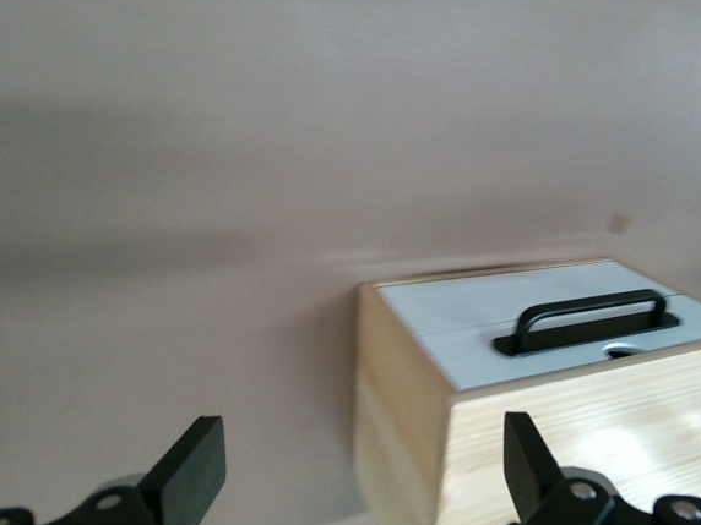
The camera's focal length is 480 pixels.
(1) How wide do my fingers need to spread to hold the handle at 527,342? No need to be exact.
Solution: 37 millimeters
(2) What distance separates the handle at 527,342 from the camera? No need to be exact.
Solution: 386 millimeters
